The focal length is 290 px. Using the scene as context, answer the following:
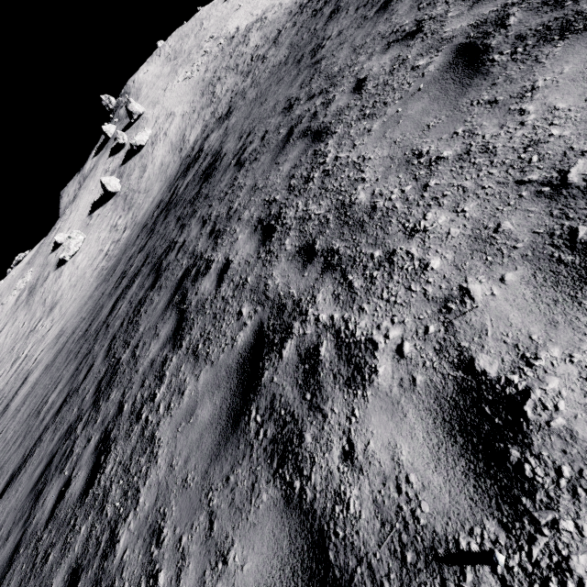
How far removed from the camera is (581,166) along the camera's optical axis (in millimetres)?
1753

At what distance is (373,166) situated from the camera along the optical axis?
3344 mm

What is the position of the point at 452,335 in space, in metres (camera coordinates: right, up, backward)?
(0.93, -0.24, -1.72)

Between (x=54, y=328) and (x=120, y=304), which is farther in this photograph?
(x=54, y=328)

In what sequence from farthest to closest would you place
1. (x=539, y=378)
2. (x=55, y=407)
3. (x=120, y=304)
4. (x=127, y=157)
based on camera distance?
(x=127, y=157) → (x=120, y=304) → (x=55, y=407) → (x=539, y=378)

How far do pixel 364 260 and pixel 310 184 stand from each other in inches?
85.4

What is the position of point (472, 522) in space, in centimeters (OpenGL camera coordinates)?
(75, -96, -124)

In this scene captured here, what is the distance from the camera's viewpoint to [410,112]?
11.3 ft

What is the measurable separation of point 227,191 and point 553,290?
7.72m

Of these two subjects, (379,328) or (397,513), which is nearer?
(397,513)

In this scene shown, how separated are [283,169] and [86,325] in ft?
42.7

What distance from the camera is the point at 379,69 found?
500 centimetres

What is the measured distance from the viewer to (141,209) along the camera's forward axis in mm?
28938

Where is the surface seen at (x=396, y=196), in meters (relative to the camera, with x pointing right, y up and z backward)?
(0.97, 0.91, -2.76)

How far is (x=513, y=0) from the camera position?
10.7 feet

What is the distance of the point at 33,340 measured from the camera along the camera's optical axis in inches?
1043

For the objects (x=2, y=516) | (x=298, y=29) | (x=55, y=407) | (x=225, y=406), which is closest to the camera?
(x=225, y=406)

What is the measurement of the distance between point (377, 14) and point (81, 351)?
13590mm

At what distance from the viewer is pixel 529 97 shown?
232cm

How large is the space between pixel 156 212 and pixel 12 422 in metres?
13.6

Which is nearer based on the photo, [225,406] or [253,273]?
[225,406]

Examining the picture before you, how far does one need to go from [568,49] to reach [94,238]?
4005cm

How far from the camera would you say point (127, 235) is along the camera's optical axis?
2770 cm
